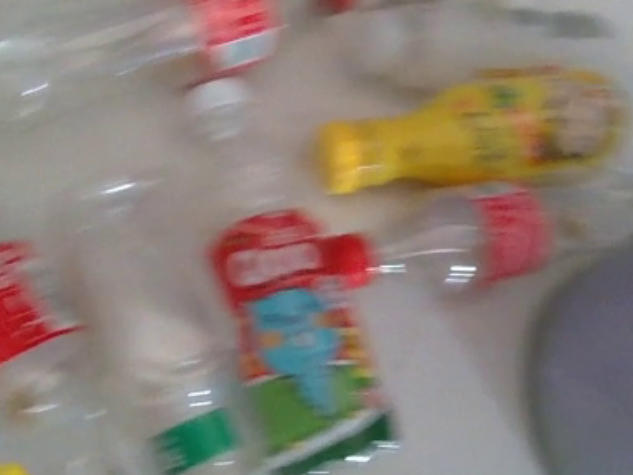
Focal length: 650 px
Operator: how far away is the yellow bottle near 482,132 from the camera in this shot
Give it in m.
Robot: about 0.390 m
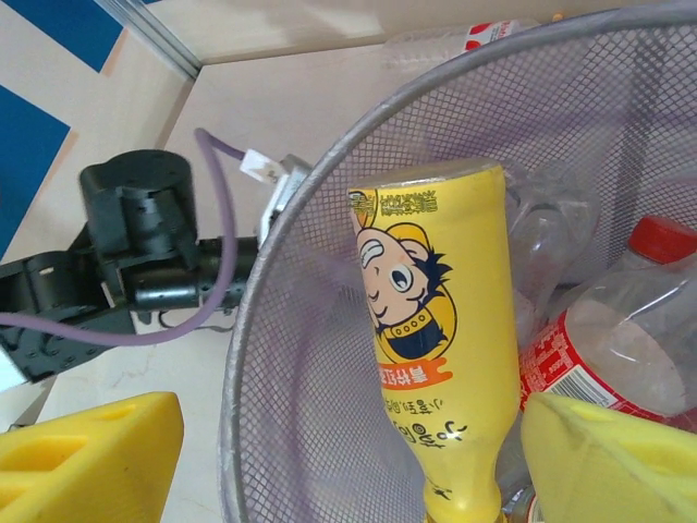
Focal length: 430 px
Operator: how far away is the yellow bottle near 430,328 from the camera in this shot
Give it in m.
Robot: about 0.170 m
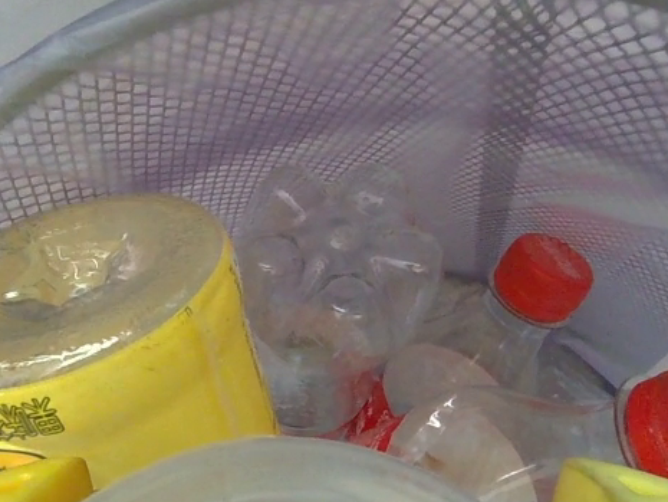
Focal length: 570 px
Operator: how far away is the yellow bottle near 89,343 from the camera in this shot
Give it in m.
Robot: about 0.088 m
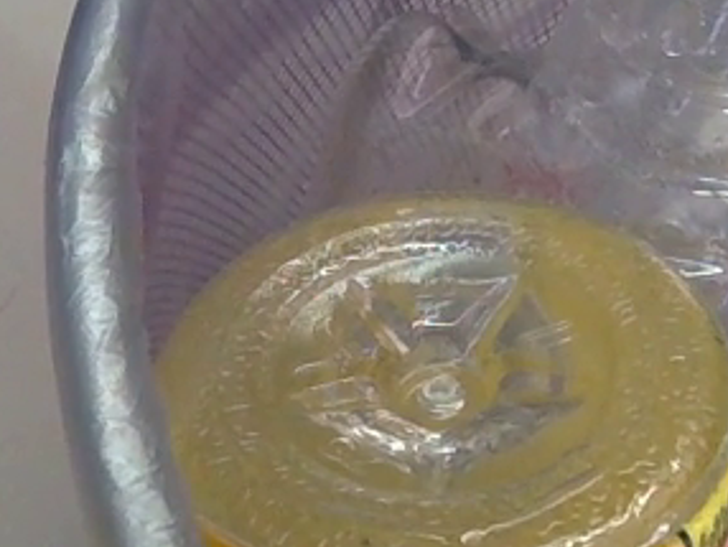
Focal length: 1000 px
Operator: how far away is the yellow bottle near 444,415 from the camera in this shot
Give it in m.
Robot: about 0.102 m
